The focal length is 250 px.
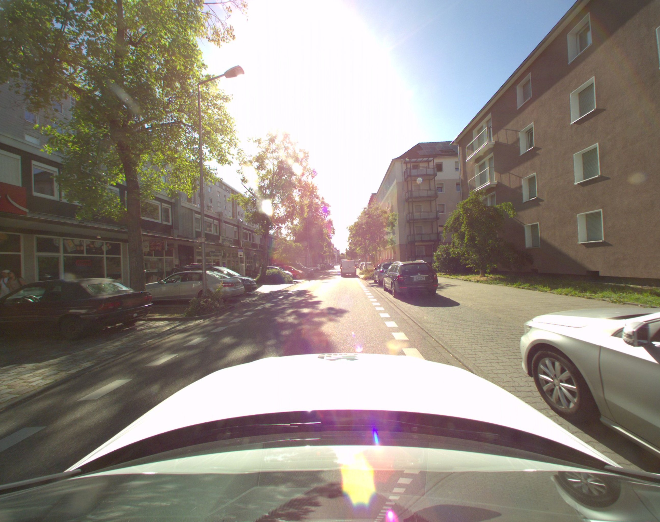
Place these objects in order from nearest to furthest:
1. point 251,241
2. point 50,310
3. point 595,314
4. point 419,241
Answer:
point 595,314 → point 50,310 → point 419,241 → point 251,241

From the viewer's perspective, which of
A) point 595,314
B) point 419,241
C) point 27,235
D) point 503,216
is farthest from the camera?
point 419,241

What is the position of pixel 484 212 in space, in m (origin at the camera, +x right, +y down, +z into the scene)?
(8.75, -2.68, 14.41)

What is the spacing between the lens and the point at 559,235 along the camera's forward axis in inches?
491

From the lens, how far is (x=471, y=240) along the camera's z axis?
15.3 m

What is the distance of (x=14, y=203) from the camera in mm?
8832

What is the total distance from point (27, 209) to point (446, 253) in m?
23.8

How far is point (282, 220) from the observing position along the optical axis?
20.7 m

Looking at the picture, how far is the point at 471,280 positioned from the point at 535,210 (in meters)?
5.11

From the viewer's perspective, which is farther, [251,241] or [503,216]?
[251,241]

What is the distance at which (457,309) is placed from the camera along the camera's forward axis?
720cm

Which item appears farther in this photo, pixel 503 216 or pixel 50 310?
pixel 503 216

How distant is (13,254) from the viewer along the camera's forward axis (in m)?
10.4

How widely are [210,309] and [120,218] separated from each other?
15.0 feet

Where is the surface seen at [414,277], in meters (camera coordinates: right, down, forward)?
(3.10, 0.70, 9.62)

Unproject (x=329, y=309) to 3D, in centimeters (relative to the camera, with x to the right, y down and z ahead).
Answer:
(-16, 163, 813)

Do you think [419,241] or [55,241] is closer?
[55,241]

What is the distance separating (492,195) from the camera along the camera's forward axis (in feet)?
60.4

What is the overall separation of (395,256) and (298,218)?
1757 centimetres

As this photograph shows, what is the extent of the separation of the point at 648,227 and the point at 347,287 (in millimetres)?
12624

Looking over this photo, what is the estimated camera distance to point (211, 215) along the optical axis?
25.9 metres

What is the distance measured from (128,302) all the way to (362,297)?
7.94m

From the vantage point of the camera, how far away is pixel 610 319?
6.45 ft
